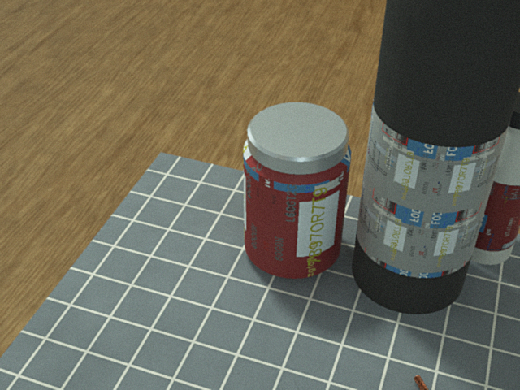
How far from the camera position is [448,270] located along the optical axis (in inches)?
19.60

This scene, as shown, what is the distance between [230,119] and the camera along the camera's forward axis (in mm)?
1895

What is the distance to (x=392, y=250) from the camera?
19.35 inches

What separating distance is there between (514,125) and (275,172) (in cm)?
17.0

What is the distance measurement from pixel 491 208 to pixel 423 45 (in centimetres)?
18.6

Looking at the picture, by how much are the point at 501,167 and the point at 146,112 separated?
1510 millimetres

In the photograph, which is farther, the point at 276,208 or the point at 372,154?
the point at 276,208

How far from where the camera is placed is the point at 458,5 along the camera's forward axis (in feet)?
1.225

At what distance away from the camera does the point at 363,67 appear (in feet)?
6.939

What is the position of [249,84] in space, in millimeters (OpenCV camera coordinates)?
(-29, -320, 2033)

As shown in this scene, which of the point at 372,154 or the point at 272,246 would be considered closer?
the point at 372,154

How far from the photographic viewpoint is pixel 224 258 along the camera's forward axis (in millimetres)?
568

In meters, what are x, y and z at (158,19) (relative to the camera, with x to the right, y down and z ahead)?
(-0.339, -0.587, 2.345)

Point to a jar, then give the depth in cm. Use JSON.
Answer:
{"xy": [295, 188], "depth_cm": 48.5}

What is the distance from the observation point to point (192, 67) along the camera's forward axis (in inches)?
83.02

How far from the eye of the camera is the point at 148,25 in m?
2.313

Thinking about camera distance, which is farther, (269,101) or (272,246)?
(269,101)

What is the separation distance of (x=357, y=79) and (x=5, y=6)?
1.261 metres
